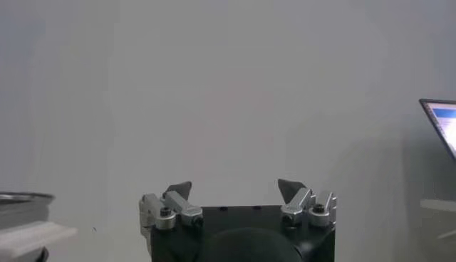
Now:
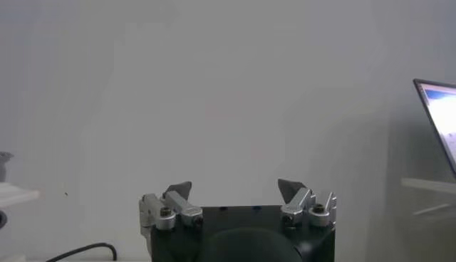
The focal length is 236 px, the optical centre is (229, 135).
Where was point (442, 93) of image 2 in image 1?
[452, 111]
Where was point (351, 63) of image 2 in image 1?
[354, 89]
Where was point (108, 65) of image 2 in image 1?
[130, 107]
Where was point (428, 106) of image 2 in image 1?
[437, 125]
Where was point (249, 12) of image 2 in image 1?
[253, 51]
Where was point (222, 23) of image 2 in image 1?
[229, 63]
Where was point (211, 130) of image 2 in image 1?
[224, 161]
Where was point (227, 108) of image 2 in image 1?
[237, 139]
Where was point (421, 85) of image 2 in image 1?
[428, 105]
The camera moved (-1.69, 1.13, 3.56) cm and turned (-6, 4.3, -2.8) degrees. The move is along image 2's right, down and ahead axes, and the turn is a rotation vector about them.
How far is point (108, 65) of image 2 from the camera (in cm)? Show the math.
Match in image 1: (130, 107)
Lens distortion: small
Without the rotation = (130, 107) rotated by (6, -4.3, 2.8) degrees = (108, 74)
Shift in y = 74 - 65 = 9 px, too small to triangulate
Depth ≈ 49.3 cm
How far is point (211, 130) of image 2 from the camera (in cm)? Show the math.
Match in image 1: (224, 161)
Lens distortion: small
Without the rotation = (224, 161) rotated by (6, -4.3, 2.8) degrees = (206, 136)
Shift in y = 136 - 130 = 6 px, too small to triangulate
Depth ≈ 52.9 cm
